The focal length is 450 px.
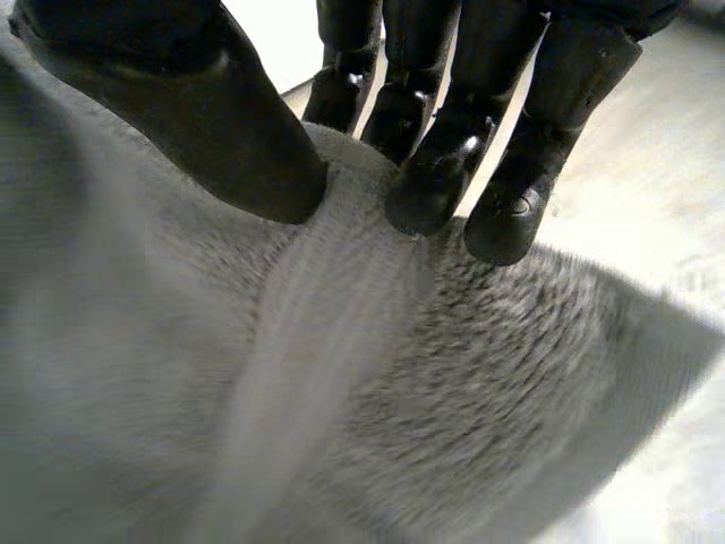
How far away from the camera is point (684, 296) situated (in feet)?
2.10

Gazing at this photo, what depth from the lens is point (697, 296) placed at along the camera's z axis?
0.64m

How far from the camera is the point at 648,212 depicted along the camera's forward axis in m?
0.73

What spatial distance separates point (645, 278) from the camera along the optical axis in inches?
26.25
